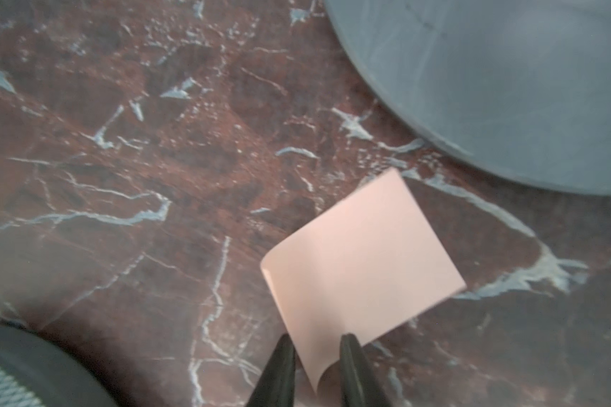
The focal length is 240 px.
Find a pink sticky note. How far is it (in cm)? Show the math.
Location: (363, 268)
Endpoints: (285, 324), (429, 226)
Apparent span = sqrt((429 - 285)^2 + (324 - 226)^2) = 174 px
True span ≈ 6.9 cm
Distance from the camera = focal length * true span / apparent span = 240 * 6.9 / 174 = 9.5 cm
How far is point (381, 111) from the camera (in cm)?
9.7
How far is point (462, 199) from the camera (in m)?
0.09
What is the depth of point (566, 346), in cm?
8.8
